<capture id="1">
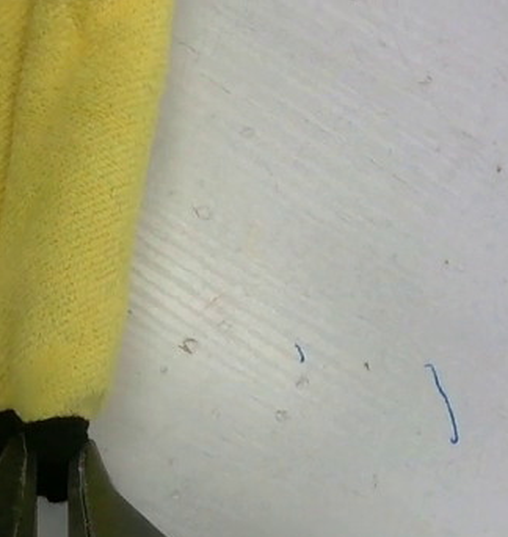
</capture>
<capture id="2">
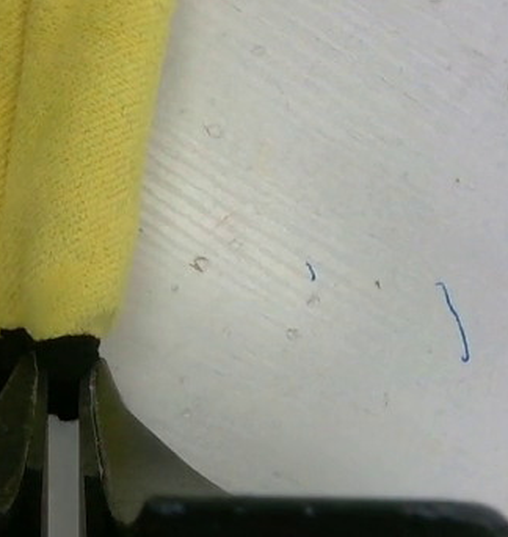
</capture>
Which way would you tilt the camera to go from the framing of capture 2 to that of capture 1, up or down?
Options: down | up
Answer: up
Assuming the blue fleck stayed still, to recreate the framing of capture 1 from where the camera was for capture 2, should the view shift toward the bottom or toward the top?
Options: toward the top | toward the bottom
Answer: toward the top
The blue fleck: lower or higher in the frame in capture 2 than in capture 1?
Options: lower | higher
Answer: higher
